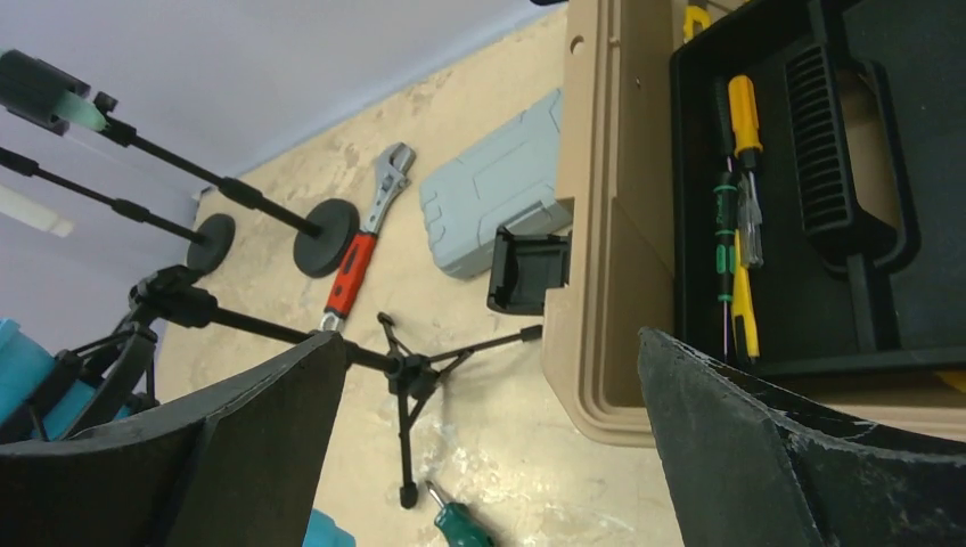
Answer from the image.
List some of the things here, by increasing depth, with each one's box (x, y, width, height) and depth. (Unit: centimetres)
beige plastic toolbox: [542, 0, 424, 446], 25.9 cm
black tripod: [125, 266, 417, 242], 26.3 cm
black plastic latch: [488, 227, 83, 89], 29.6 cm
black tool tray: [671, 0, 295, 377], 29.9 cm
yellow screwdriver: [731, 234, 29, 127], 33.0 cm
green screwdriver: [714, 172, 24, 190], 36.0 cm
yellow screwdriver: [728, 75, 35, 193], 37.6 cm
black tripod: [0, 50, 359, 227], 37.6 cm
gray plastic case: [419, 89, 153, 190], 45.6 cm
red adjustable wrench: [320, 142, 96, 188], 61.2 cm
black round base stand: [294, 198, 65, 80], 62.8 cm
black tripod: [0, 147, 236, 128], 79.4 cm
black round base stand: [186, 213, 50, 62], 79.5 cm

